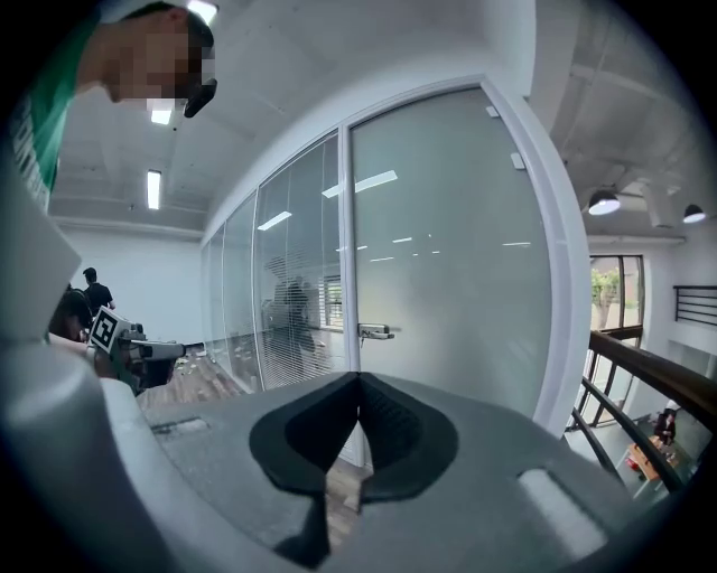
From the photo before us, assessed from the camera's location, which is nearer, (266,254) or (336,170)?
(336,170)

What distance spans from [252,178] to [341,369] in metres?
1.96

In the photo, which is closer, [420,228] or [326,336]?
[420,228]

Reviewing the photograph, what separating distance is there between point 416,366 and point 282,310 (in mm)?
926

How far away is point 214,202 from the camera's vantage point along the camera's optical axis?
2.23 metres

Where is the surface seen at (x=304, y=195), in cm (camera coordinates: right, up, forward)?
(-39.4, 58.9, 100.4)

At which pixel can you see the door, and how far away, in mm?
(448,259), 616 mm

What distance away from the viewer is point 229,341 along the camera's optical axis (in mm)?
1712

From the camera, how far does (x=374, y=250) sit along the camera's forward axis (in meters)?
0.79

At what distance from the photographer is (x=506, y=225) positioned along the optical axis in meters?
0.49

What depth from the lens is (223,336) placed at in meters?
1.83

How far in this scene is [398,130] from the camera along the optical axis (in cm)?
69.4

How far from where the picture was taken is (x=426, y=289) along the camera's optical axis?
0.67m

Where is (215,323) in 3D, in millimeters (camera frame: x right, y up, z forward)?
(-2208, -595, 2004)

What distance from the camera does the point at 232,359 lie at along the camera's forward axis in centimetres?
169.5

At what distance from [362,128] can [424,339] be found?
1.22 metres

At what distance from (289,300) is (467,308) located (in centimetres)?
101.8

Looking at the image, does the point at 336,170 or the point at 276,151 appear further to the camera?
the point at 276,151
